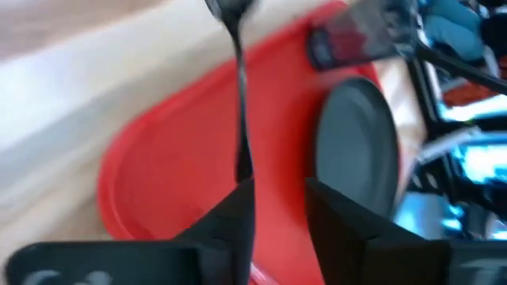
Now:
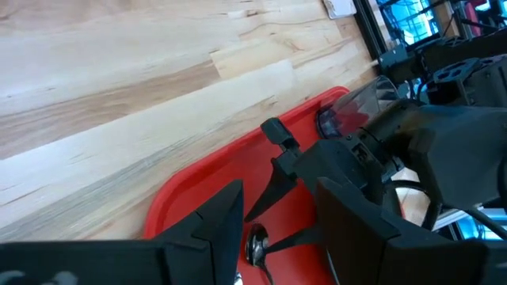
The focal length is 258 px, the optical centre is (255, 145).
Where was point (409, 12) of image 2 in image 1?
out of view
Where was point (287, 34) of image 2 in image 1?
out of view
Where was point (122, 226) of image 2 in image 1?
[70, 190]
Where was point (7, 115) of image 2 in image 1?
out of view
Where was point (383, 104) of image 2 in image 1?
[390, 16]
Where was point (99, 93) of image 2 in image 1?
out of view
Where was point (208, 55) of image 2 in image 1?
out of view
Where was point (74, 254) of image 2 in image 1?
on the gripper
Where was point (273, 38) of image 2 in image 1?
out of view
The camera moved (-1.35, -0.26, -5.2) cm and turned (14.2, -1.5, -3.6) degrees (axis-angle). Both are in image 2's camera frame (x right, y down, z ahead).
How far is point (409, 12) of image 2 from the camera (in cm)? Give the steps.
Same point in image 1: out of view, so can't triangulate
Depth ≈ 269.4 cm
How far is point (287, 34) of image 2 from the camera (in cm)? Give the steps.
Same point in image 1: out of view, so can't triangulate
Depth ≈ 44.1 cm
